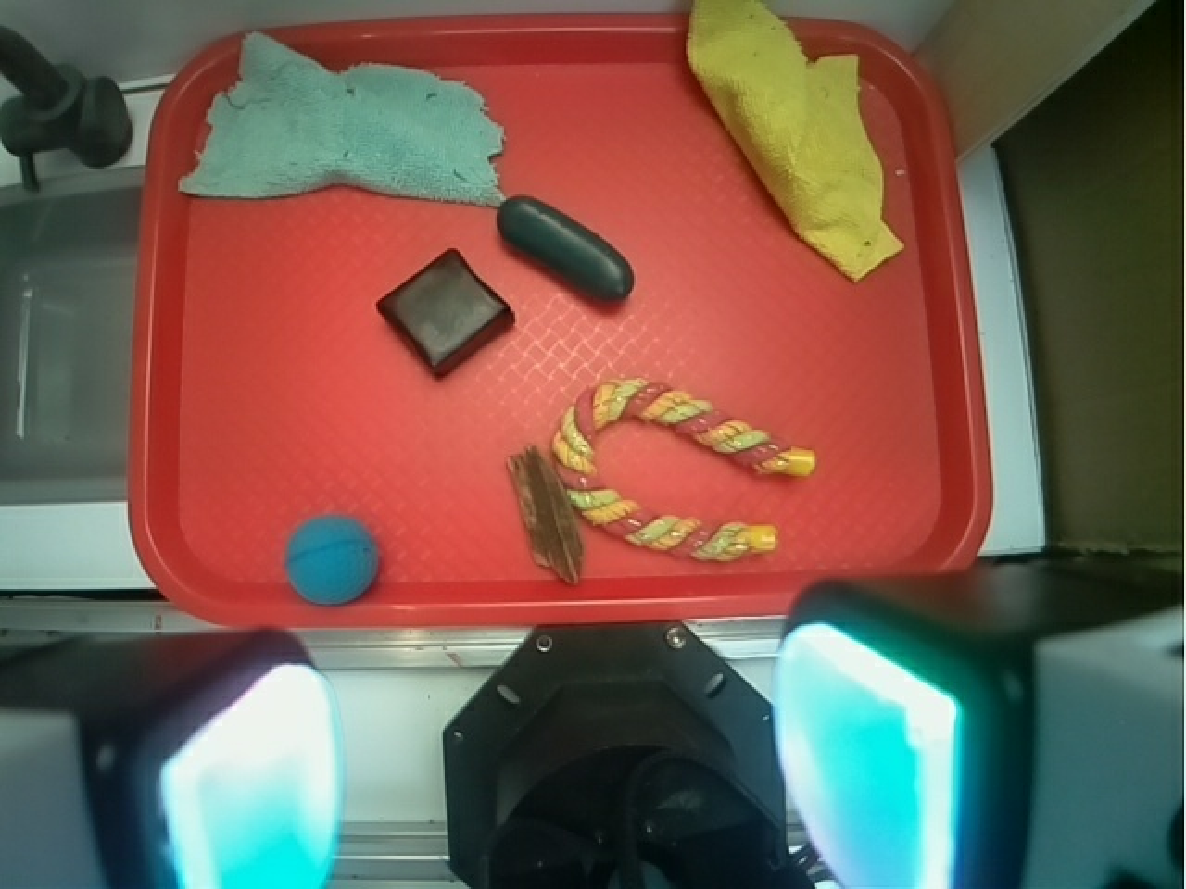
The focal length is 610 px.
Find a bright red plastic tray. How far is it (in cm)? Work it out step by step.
Position in the image: (280, 389)
Edges: (135, 326), (973, 314)
Size in the image = sqrt((973 - 135)^2 + (326 - 314)^2) = 838 px
Actual size ≈ 41.2 cm
Distance = focal length * actual size / size in the image = 610 * 41.2 / 838 = 30.0 cm
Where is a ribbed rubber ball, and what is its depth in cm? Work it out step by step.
Position in the image: (330, 562)
Edges: (286, 560), (378, 560)
Size in the image = 378 - 286 = 92 px
Actual size ≈ 3.9 cm
Distance = focal length * actual size / size in the image = 610 * 3.9 / 92 = 25.9 cm
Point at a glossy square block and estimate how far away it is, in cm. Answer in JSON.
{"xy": [443, 312], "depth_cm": 28.1}
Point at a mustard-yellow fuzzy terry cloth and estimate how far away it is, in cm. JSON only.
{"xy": [799, 126], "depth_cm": 28.0}
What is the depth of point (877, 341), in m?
0.30
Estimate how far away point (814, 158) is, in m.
0.29
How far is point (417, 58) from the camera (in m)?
0.31
